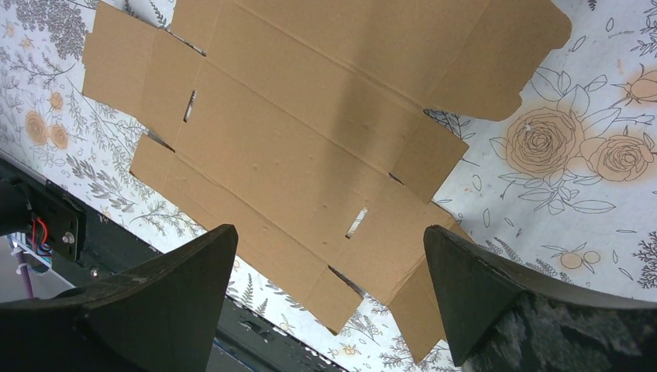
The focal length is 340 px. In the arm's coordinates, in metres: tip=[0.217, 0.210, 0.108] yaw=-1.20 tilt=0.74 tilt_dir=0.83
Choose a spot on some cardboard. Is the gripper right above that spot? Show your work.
Cardboard: pixel (304, 142)
Going straight down, the gripper lands at: (386, 185)
Error right in the image ≈ -0.064 m
Error up in the image ≈ 0.029 m
Image right, in the arm's axes = (cos(yaw), sin(yaw)) = (cos(-1.20), sin(-1.20)) = (0.362, -0.932)
Image up, in the arm's axes = (-sin(yaw), cos(yaw)) = (0.932, 0.362)
Move = error right * image right + error up * image up = -0.064 * (0.362, -0.932) + 0.029 * (0.932, 0.362) = (0.004, 0.070) m
New position = tip + move = (0.217, 0.210) + (0.004, 0.070) = (0.221, 0.280) m
Distance to move = sqrt(0.004^2 + 0.070^2) = 0.070 m
Lined up (within 0.02 m)? 0.070 >= 0.02, so no
